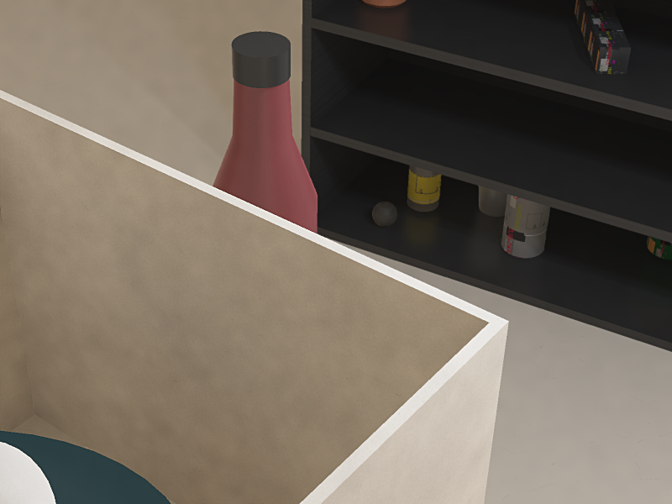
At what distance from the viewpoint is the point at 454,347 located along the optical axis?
1.562ft

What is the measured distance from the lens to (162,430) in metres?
0.642

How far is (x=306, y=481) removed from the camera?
58.2 cm

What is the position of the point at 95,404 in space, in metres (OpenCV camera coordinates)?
(-0.133, 0.084, 0.673)

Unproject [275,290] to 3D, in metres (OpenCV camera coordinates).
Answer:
(-0.026, 0.017, 0.528)

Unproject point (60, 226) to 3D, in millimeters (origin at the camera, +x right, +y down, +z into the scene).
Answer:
(-138, -13, 610)

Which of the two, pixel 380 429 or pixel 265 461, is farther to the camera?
pixel 265 461

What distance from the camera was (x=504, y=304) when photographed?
1.806 meters

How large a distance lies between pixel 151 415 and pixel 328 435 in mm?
128

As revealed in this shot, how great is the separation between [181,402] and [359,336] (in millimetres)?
146

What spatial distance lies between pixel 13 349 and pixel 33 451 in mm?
116

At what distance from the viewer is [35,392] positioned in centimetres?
71.0

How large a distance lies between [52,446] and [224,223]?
15.0 cm

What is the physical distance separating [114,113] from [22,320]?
5.262 feet

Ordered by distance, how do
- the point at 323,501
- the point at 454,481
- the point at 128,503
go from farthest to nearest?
1. the point at 128,503
2. the point at 454,481
3. the point at 323,501

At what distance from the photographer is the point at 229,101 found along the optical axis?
2.288 meters

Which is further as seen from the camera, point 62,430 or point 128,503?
point 62,430

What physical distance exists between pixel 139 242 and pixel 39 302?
0.113 metres

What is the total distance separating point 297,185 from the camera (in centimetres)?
65.1

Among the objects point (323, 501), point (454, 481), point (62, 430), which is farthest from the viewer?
point (62, 430)

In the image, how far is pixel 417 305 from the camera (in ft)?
1.568

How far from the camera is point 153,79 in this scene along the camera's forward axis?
7.713 ft

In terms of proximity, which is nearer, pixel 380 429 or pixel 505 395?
pixel 380 429
